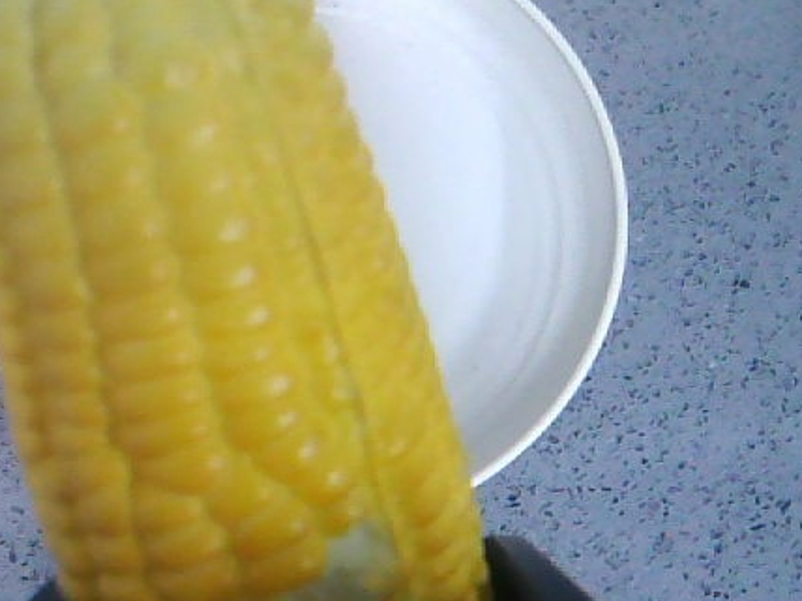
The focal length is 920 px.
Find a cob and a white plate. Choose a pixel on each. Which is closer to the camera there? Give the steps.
Cob: at (233, 429), depth ≈ 8.3 cm
White plate: at (475, 102), depth ≈ 29.7 cm
Depths: 8.3 < 29.7
Closer: cob
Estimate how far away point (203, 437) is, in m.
0.083
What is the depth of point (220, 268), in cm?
8.2
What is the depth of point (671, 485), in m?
0.280
